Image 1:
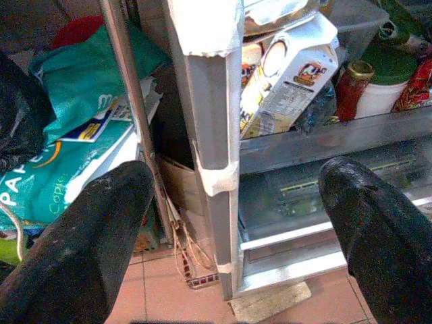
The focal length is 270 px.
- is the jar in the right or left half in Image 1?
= right
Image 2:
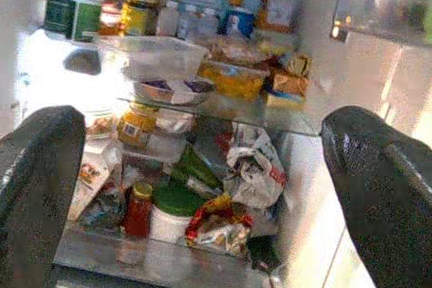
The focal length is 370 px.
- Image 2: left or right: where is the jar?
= left
